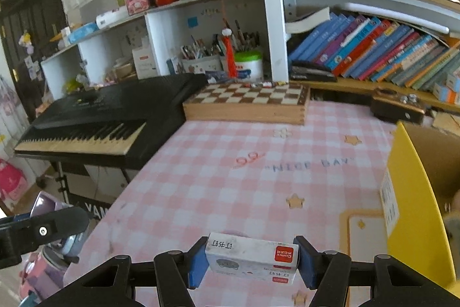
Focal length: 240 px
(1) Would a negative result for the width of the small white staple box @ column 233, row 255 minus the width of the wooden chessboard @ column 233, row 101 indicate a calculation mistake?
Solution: no
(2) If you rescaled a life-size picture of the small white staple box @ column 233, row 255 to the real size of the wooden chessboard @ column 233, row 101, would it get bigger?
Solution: yes
